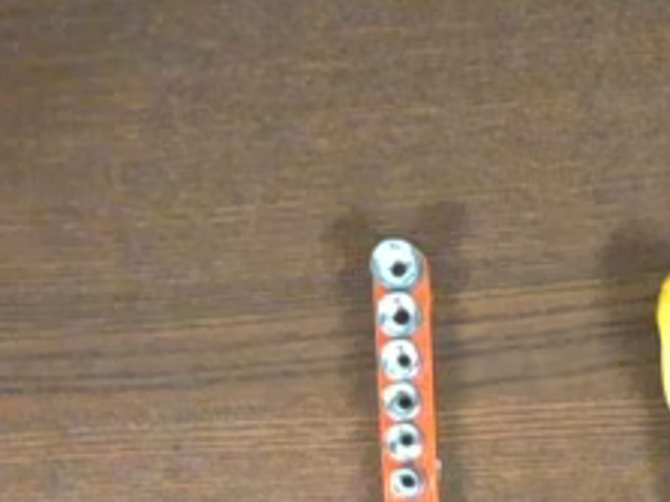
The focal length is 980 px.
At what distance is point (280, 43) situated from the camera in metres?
0.35

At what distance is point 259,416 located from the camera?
0.33 meters

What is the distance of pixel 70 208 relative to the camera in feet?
1.18

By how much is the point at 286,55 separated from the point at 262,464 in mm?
140

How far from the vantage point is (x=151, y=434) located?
0.34 meters

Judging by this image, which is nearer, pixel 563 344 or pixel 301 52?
pixel 563 344

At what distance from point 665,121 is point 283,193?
131 millimetres

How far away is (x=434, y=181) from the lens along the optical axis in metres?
0.33

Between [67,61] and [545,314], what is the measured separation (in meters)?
0.19

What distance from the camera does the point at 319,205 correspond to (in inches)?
13.40

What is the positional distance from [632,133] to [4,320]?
0.22 m

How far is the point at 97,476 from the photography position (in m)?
0.34

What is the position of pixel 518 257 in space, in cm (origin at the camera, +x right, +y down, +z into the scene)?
(6.1, 0.2, 32.2)

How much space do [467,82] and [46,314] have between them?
164 mm

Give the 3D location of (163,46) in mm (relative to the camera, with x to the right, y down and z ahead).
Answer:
(-57, -70, 364)

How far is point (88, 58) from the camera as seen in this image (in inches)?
14.53

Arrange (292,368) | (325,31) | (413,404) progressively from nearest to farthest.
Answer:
1. (413,404)
2. (292,368)
3. (325,31)

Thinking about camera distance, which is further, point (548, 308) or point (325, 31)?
point (325, 31)

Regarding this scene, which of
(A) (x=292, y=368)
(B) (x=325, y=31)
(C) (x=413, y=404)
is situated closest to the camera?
(C) (x=413, y=404)

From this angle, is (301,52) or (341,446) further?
(301,52)

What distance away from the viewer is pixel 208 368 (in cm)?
33.7

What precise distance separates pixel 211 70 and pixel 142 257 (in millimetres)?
69

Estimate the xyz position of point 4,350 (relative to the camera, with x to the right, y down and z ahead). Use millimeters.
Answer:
(-111, 35, 354)
